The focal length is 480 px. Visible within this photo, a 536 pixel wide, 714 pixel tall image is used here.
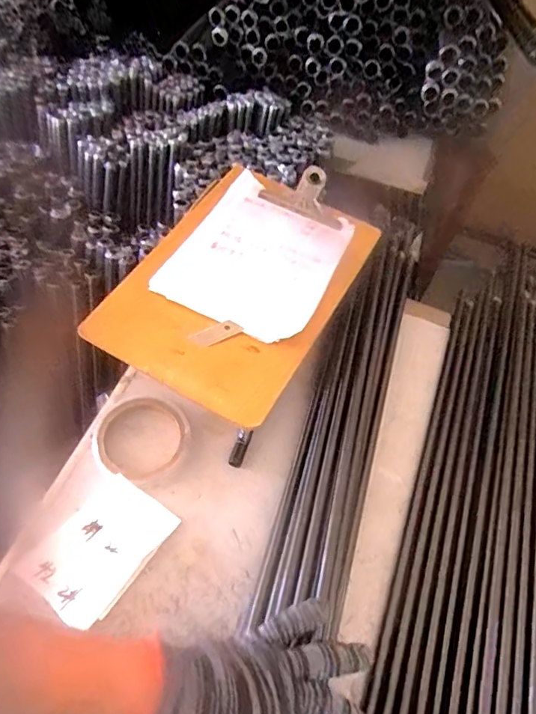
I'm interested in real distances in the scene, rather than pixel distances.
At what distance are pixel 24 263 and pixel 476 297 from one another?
636mm

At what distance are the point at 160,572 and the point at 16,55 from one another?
899 mm

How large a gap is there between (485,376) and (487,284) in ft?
0.477

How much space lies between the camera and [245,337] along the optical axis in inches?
17.95

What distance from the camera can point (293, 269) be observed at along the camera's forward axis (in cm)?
50.0

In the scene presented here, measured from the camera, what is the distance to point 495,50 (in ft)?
2.332

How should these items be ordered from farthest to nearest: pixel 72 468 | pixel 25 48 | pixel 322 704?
pixel 25 48
pixel 72 468
pixel 322 704

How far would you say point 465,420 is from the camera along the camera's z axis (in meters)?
0.553

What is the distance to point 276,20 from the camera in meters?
0.738

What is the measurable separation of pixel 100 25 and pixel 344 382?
782mm

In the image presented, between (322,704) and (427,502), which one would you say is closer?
(322,704)

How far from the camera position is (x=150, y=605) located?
0.423 m

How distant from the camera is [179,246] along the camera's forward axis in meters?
0.504

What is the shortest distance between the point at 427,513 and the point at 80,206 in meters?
0.666

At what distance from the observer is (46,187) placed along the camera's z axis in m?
0.735

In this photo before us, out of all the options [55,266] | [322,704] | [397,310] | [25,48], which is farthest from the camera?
[25,48]

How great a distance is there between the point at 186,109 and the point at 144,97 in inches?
2.56

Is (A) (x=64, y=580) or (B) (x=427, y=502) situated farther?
(B) (x=427, y=502)

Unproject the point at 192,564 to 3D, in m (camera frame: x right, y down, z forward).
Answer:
(-0.072, 0.199, 0.449)

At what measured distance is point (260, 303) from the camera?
475 millimetres

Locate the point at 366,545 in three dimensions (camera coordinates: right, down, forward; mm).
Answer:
(98, 188, 474)

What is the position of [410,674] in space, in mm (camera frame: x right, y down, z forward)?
(127, 283, 417)

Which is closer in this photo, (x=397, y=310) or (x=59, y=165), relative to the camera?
(x=397, y=310)
